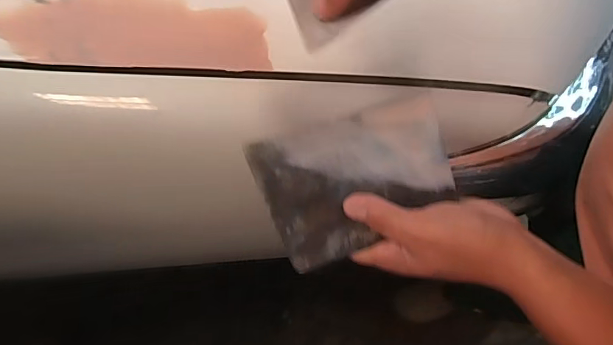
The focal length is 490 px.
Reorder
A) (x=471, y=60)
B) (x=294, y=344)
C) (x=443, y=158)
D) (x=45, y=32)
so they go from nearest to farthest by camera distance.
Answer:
(x=443, y=158) → (x=45, y=32) → (x=471, y=60) → (x=294, y=344)

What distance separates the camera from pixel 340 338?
1.553 metres

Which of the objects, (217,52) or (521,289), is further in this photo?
(217,52)

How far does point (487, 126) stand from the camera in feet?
1.756

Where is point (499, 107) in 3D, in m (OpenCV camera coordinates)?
(0.216, -0.072, 0.525)

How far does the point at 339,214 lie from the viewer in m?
0.348

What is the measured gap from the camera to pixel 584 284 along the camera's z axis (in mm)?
318

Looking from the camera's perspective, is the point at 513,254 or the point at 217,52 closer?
the point at 513,254

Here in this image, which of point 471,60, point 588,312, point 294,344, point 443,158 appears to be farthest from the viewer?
point 294,344

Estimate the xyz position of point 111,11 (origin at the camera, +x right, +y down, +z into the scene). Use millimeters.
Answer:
(-155, -129, 414)

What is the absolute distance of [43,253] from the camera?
0.630 meters

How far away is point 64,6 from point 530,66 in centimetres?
45.7

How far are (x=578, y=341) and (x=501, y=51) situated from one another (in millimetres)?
324

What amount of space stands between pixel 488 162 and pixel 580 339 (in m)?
0.273

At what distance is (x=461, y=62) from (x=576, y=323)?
0.931 ft

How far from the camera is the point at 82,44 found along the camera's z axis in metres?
0.412

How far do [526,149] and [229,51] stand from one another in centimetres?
36.4

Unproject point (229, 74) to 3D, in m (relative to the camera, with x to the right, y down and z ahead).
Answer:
(-0.066, -0.085, 0.439)

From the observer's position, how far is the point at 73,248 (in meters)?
0.635

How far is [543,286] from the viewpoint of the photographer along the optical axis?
0.312 meters

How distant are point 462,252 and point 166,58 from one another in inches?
11.32

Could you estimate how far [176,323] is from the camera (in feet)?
5.077

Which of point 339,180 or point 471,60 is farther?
point 471,60
